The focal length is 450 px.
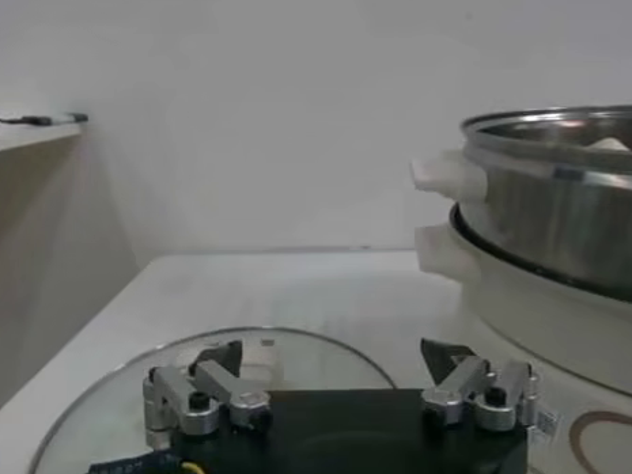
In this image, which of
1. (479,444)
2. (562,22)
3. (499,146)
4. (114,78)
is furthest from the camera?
(114,78)

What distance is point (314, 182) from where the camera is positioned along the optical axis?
0.68 m

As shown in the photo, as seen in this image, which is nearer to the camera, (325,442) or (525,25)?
(325,442)

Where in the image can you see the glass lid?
(280, 353)

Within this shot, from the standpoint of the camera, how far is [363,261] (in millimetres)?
663

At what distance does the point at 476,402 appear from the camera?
157mm

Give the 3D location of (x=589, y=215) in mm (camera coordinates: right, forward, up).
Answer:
(140, 232, 11)

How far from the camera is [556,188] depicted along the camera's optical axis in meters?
0.24

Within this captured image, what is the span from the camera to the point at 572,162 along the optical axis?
0.24 metres

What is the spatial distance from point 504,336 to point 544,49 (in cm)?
46.5

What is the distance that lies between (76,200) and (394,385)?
57.9 centimetres

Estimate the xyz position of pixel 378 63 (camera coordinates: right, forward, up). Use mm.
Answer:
(85, 617, 237)

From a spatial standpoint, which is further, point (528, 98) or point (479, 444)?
point (528, 98)

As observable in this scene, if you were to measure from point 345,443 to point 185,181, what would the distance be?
60.4 cm

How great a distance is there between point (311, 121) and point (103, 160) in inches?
12.80

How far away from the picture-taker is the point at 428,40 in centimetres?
60.3

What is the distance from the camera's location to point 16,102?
660 millimetres

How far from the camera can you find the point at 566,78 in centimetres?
60.5
